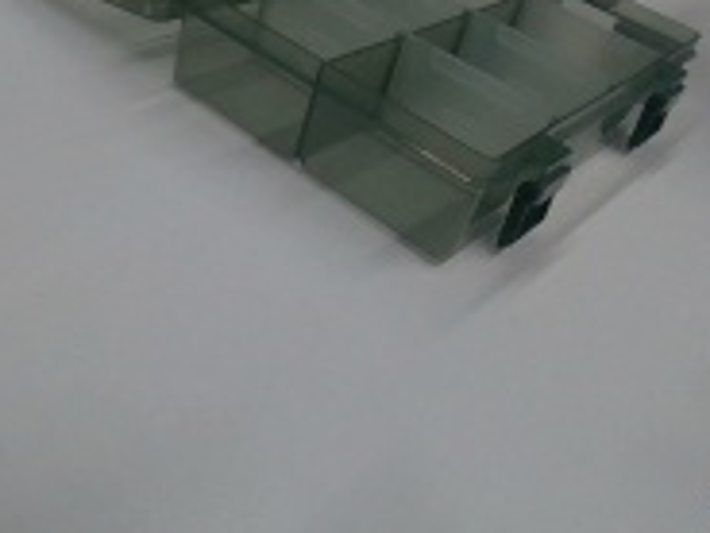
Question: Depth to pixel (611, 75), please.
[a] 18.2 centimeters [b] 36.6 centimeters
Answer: [b]

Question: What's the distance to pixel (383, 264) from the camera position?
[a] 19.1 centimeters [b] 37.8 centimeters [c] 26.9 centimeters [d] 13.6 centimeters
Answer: [c]

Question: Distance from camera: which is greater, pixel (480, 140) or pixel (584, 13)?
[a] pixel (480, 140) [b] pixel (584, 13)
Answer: [b]

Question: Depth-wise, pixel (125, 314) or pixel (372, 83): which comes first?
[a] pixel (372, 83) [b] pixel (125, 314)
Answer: [b]

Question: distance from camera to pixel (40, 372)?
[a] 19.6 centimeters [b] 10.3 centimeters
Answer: [a]

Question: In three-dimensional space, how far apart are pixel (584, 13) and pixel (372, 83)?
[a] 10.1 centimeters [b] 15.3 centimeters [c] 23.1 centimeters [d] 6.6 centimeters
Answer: [b]

